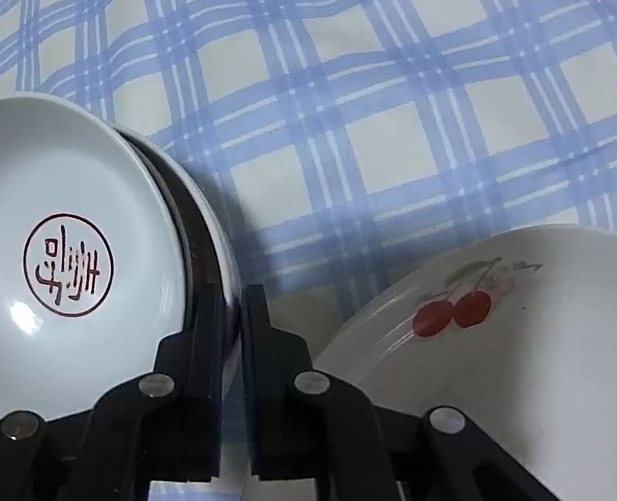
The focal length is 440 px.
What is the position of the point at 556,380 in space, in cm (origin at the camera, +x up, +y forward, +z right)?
(-5.0, 13.9, 9.3)

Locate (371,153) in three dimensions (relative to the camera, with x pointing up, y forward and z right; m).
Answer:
(0.036, 0.163, 0.024)

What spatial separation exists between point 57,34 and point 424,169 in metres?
0.212

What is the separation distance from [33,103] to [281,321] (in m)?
0.116

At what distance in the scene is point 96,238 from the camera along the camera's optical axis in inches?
5.51

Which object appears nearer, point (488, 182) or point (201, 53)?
point (488, 182)

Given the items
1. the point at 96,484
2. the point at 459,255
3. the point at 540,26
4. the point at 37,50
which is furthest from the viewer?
the point at 37,50

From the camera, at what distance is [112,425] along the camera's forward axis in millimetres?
67

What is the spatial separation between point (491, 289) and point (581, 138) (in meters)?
0.076

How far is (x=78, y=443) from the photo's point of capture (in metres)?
0.068

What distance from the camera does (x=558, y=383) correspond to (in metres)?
0.138

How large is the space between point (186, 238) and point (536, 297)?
0.379 feet

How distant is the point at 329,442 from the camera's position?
70mm

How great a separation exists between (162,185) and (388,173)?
85mm

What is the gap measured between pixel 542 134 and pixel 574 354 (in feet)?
0.272

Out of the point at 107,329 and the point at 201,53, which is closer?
the point at 107,329

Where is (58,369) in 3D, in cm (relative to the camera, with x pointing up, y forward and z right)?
(-4.8, 14.1, -9.0)

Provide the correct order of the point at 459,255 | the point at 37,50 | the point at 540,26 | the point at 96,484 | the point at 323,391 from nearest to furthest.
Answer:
the point at 96,484 < the point at 323,391 < the point at 459,255 < the point at 540,26 < the point at 37,50

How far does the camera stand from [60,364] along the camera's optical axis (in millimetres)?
141

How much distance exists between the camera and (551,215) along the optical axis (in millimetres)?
149

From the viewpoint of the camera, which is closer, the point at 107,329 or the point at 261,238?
the point at 107,329

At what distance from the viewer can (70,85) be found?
0.624 ft

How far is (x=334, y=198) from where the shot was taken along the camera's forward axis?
0.165m
